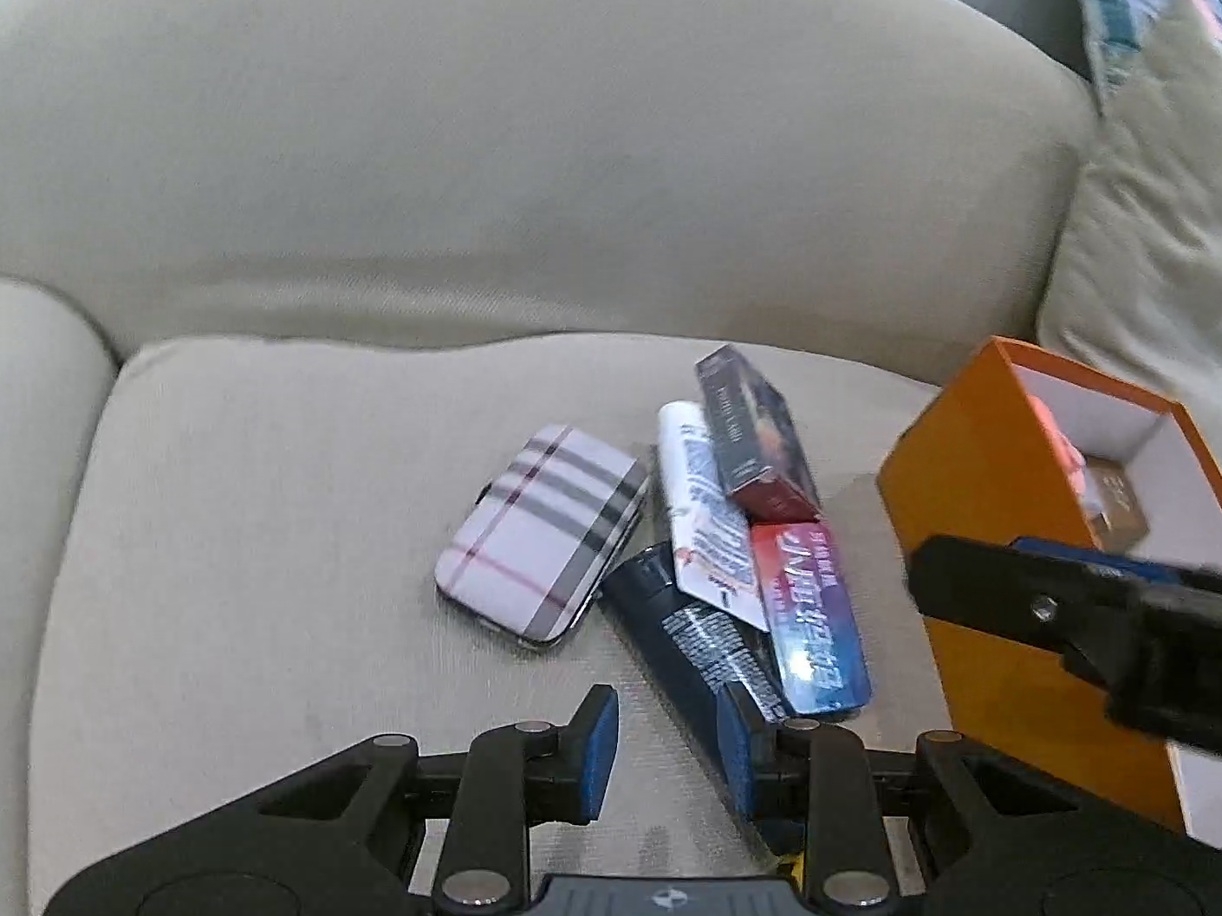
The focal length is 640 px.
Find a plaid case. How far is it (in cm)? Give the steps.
Pixel: (528, 558)
Edge pixels: (484, 493), (605, 566)
Span in the image = sqrt((605 - 484)**2 + (566 - 493)**2) = 141 px
Real span ~ 5.9 cm
Distance from the camera = focal length * real span / span in the image = 640 * 5.9 / 141 = 26.8 cm
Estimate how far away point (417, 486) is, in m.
0.279
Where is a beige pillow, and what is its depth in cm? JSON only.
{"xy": [1173, 269], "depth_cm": 33.4}
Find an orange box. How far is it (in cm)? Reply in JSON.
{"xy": [976, 469], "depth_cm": 27.3}
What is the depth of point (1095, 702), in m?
0.203
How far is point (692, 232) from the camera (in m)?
0.352
